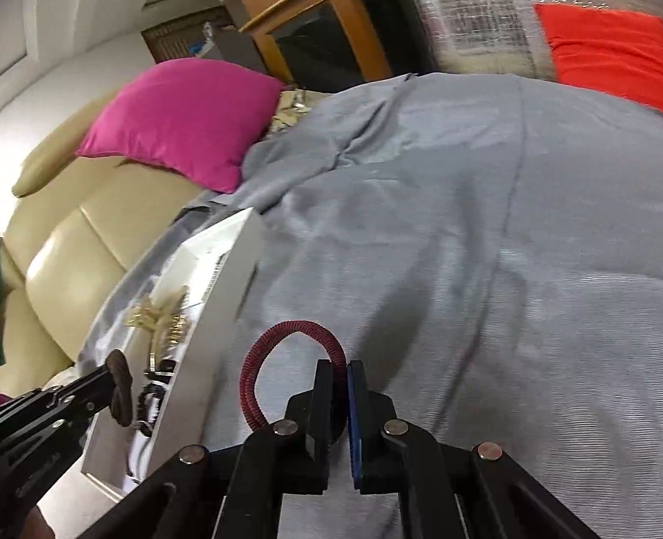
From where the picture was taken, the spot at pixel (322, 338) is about 12.6 centimetres away.
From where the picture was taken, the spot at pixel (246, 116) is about 54.8 centimetres away.
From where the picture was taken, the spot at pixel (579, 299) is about 15.6 centimetres away.
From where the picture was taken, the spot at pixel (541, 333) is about 15.5 centimetres away.
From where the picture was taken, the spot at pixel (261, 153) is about 52.9 centimetres away.
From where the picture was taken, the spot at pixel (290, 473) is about 6.4 centimetres away.
